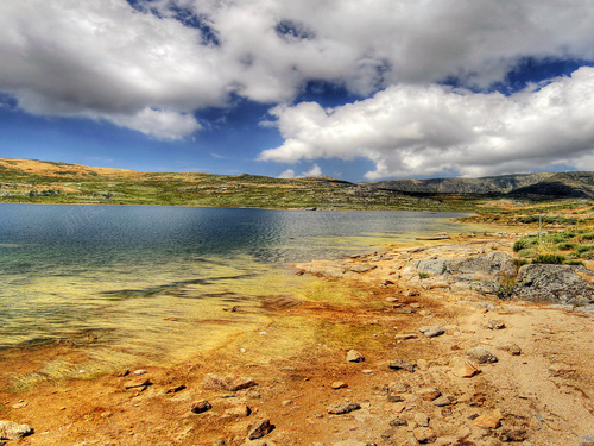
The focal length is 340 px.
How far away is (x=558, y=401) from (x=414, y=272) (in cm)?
1553

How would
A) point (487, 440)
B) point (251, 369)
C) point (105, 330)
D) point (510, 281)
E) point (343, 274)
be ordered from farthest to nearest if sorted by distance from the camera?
1. point (343, 274)
2. point (510, 281)
3. point (105, 330)
4. point (251, 369)
5. point (487, 440)

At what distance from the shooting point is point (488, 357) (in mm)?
8516

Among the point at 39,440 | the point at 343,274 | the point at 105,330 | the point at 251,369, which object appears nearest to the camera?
the point at 39,440

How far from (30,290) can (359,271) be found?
18.5 meters

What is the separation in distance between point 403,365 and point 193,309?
1041 cm

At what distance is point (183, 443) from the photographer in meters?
6.50

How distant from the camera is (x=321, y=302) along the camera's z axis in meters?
17.1

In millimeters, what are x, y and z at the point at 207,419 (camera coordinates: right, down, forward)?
(-1702, 3950, 7221)

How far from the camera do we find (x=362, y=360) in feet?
31.9

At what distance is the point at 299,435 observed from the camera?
6332 millimetres

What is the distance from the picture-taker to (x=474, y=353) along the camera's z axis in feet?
28.8

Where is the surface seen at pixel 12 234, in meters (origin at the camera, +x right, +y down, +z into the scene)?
(-32.95, 1.51, 46.88)

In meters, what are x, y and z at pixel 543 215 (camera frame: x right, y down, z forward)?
(57.38, -1.50, 70.35)

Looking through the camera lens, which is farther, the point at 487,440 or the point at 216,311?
the point at 216,311

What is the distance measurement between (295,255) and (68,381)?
80.9 ft

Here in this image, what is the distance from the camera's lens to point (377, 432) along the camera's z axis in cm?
609

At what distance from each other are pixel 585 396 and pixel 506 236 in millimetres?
48677

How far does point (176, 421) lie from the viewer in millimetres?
7236

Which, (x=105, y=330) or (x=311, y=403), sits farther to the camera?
(x=105, y=330)

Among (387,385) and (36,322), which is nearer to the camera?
(387,385)

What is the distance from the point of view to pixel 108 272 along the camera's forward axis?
82.5 ft

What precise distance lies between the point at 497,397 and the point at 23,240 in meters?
47.9
